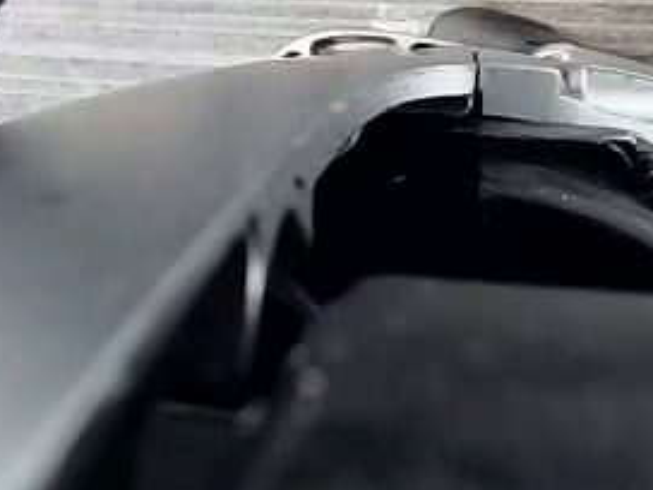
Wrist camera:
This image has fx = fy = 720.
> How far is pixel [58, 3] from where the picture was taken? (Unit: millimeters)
642
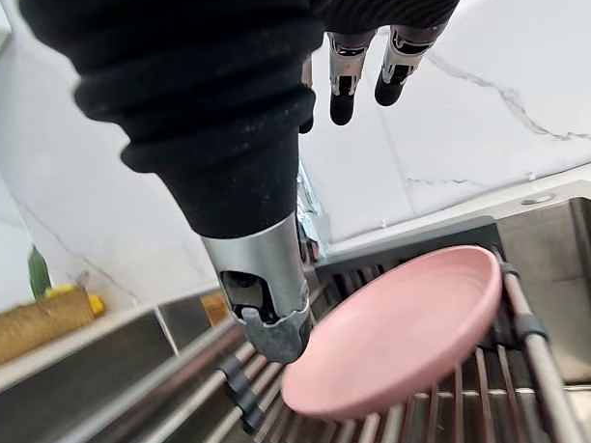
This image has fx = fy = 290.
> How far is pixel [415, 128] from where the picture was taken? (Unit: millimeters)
417
